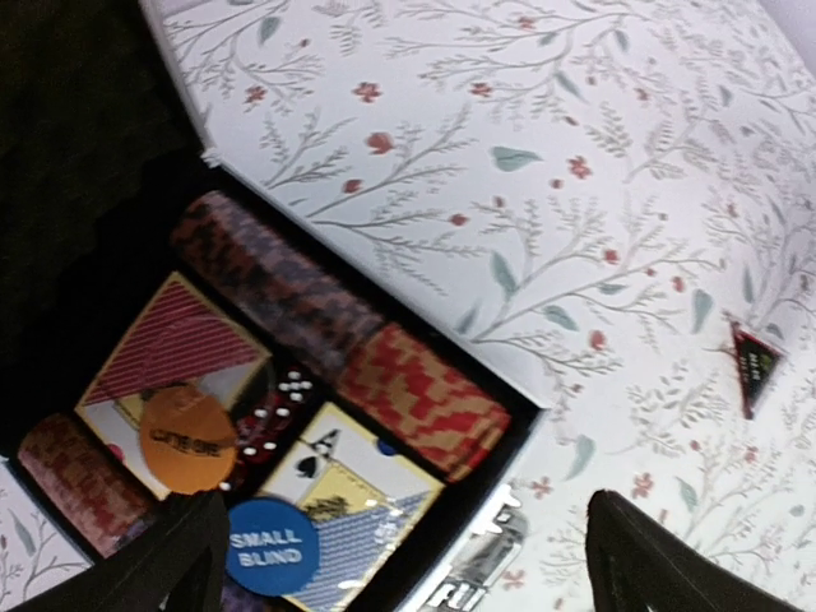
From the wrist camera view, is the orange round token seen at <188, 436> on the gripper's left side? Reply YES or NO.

YES

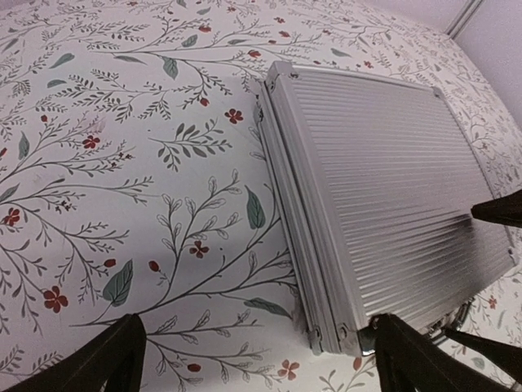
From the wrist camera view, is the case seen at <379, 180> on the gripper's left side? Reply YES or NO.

NO

